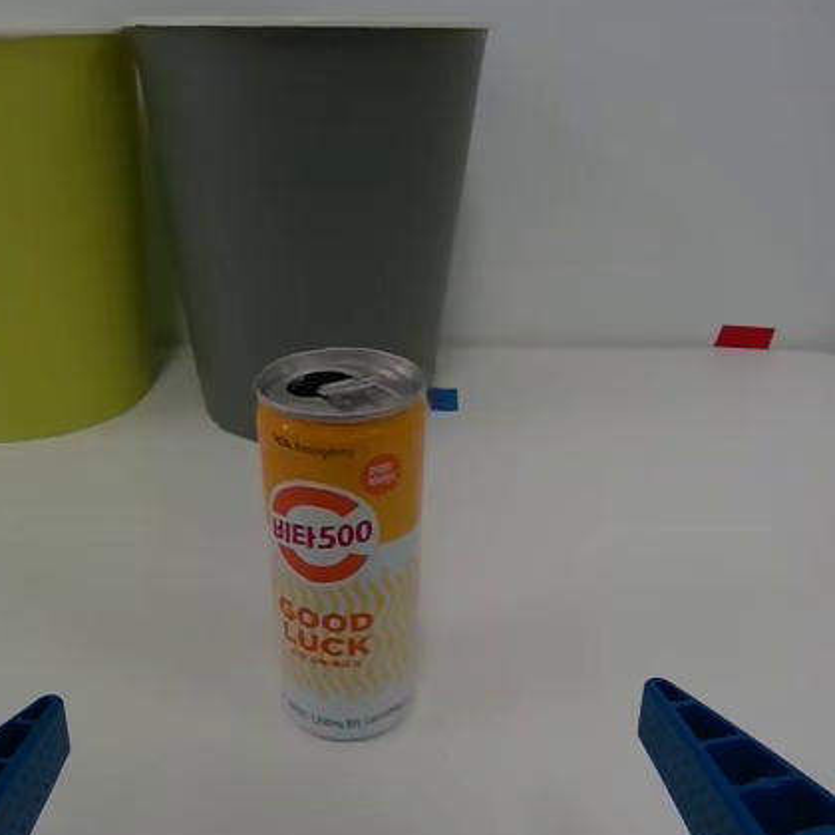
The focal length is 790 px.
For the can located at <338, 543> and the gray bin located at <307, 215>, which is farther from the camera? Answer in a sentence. Of the can located at <338, 543> and the gray bin located at <307, 215>, the camera is farther from the gray bin.
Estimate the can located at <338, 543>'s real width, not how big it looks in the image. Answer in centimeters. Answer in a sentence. Width-wise, the can located at <338, 543> comes in at 4.6 cm.
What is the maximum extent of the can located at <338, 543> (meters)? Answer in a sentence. From one end to the other, the can located at <338, 543> is roughly 0.138 m.
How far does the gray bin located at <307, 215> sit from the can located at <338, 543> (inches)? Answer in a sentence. In the real scene, the can located at <338, 543> and the gray bin located at <307, 215> are separated by 9.1 in, point to point.
